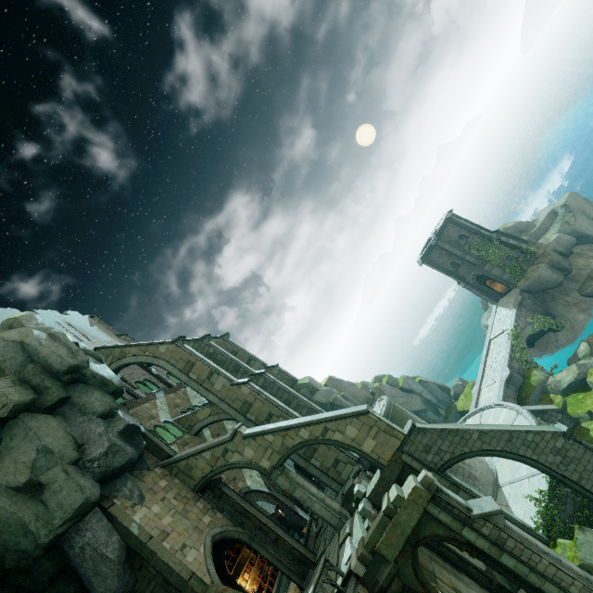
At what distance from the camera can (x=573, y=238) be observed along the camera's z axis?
29.5m

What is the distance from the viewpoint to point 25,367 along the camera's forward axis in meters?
15.4

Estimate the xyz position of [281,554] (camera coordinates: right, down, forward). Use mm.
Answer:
(-828, 13979, 16062)

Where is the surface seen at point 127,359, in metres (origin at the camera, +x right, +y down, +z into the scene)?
(-13.32, 5.00, 23.36)

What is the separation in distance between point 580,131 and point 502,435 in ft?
275

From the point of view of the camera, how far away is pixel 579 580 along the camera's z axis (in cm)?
1035

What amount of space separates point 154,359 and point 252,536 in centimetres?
1363

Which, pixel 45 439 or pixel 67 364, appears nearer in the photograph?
pixel 45 439

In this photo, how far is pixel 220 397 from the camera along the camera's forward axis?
21766 mm

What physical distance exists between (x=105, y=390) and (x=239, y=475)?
34.7 ft

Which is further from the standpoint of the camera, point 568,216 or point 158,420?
point 568,216

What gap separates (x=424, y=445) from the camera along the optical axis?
1523cm

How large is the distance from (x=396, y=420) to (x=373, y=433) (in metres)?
5.85

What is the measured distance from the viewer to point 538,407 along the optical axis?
20516mm

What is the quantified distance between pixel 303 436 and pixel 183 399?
45.7ft

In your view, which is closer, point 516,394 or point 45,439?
point 45,439

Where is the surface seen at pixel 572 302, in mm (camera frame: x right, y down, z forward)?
(26220, 573, 28203)

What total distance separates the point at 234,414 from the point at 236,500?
5.56 meters

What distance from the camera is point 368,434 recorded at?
620 inches

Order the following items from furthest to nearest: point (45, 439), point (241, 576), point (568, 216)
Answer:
point (568, 216), point (241, 576), point (45, 439)

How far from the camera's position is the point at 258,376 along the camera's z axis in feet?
84.3

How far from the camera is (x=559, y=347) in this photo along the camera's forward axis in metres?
28.2

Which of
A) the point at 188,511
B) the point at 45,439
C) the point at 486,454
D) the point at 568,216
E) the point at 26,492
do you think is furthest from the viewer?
the point at 568,216
